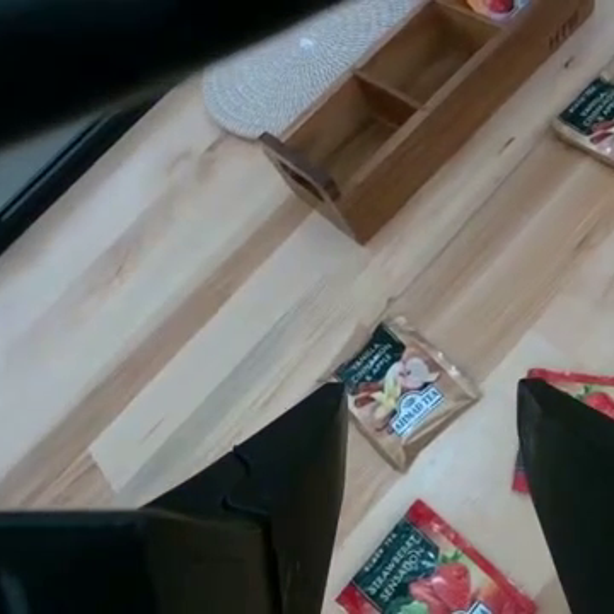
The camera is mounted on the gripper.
How much does the wrist need to advance for the fingertips to be even with the beige sachet located at x=408, y=391? Round it. 18 cm
